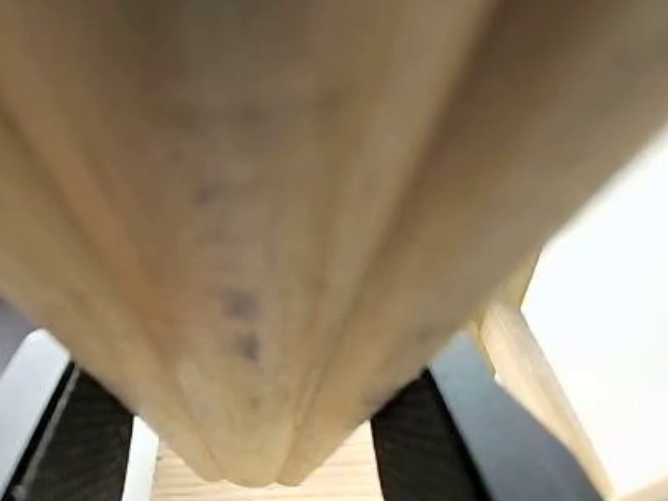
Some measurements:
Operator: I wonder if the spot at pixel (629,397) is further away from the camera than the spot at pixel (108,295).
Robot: Yes.
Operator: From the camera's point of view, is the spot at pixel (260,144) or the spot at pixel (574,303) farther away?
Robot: The spot at pixel (574,303).
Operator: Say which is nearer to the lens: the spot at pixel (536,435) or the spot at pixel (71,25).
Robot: The spot at pixel (71,25).
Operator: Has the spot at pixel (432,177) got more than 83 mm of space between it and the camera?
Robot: No.
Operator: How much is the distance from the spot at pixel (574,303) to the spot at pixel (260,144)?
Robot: 467 mm.
